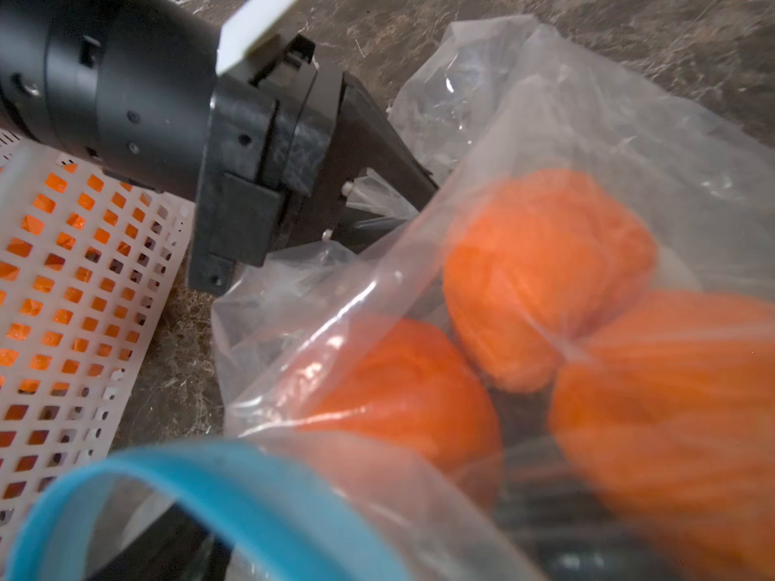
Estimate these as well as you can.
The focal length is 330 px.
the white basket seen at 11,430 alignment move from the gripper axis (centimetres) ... left by 16.7, then down by 2.9
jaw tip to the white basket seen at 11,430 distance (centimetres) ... 17.3
